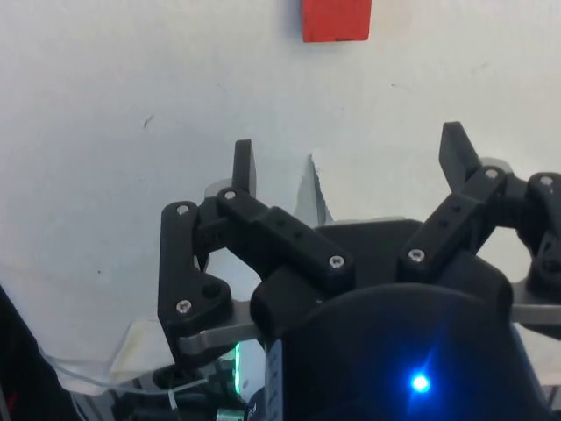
- Find the depth of the point at (26, 65). Use cm. Answer in JSON.
- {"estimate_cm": 46.1}
- What's the distance from my viewpoint to the point at (350, 30) in cm? Answer in JSON.
- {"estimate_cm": 39.4}
- Pick the nearer of the point at (173, 405) and the red cube at (336, 20). Answer in JSON.
- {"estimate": "red cube at (336, 20)"}
- Report the depth value at the point at (469, 103). Use cm. Answer in JSON.
- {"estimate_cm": 48.7}
- Guess how far the point at (449, 58) is from the lens. Use cm. Answer in JSON.
- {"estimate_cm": 46.0}
- what depth is the point at (369, 74) at
Use cm. Answer in JSON.
- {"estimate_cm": 46.8}
- What's the as-the-crow-flies distance from the point at (449, 58) to the red cube at (336, 20) in cm? Answer in JSON.
- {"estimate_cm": 12.6}
